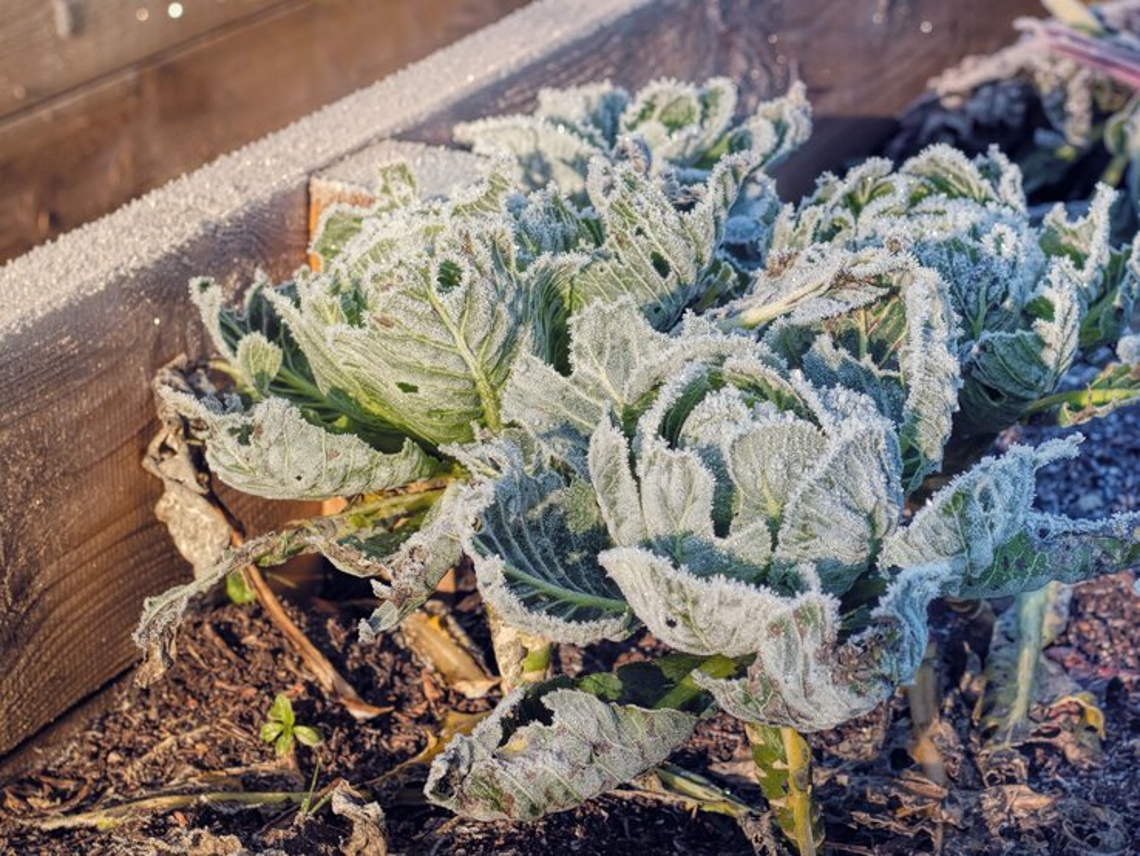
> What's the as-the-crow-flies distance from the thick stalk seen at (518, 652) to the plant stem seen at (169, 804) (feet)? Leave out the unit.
0.7
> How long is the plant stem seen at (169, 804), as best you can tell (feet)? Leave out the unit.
0.5
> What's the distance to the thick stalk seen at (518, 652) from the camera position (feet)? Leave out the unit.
4.0
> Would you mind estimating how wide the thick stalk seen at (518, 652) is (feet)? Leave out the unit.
0.1
